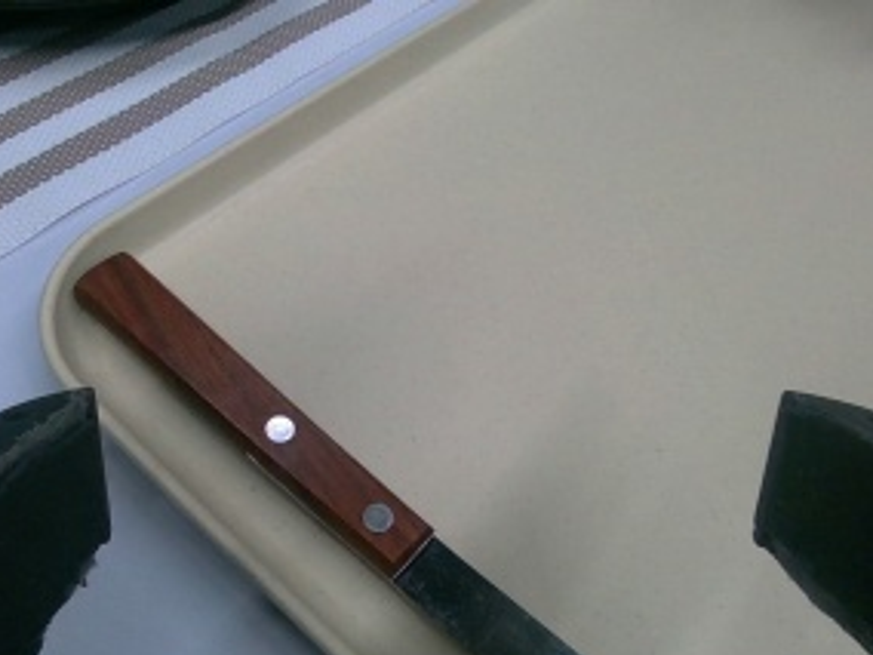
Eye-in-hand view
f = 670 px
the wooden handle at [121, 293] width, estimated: 0.5 inches.
